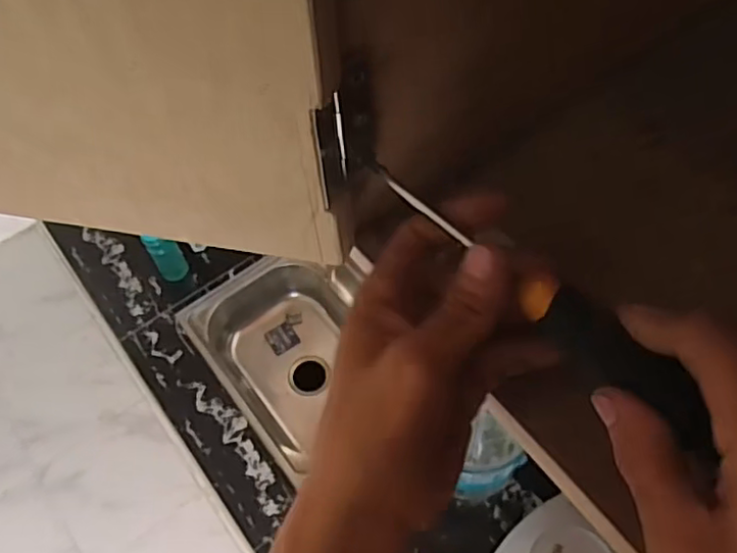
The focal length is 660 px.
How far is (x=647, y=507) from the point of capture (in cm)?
22.6

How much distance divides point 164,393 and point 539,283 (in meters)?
1.521

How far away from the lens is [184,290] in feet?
6.029

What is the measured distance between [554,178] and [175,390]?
1425 millimetres

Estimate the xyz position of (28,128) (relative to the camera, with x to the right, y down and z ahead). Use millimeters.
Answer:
(-155, -68, 302)

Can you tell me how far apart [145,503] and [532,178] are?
2416 mm

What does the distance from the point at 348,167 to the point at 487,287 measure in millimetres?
98

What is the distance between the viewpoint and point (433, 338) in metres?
0.251

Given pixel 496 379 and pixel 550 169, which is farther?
pixel 550 169

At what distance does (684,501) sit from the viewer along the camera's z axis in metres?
0.218

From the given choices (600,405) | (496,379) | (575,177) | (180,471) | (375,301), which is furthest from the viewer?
(180,471)

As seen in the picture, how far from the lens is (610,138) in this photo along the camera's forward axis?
402 millimetres

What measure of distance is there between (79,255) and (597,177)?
1739mm

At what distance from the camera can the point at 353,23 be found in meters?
0.251

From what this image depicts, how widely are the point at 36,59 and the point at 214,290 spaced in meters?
1.576

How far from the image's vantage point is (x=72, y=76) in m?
0.266

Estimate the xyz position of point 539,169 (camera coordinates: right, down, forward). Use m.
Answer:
(0.101, -0.063, 0.390)

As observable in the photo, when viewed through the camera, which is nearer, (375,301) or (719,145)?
(375,301)

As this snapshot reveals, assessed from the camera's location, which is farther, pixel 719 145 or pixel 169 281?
pixel 169 281

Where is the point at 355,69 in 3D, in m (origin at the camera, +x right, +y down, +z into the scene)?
(-0.005, -0.084, 0.268)

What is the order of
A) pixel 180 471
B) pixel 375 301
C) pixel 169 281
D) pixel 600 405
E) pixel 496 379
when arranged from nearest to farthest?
pixel 600 405
pixel 375 301
pixel 496 379
pixel 169 281
pixel 180 471

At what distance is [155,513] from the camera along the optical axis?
243.7cm

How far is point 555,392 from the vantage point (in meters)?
0.304
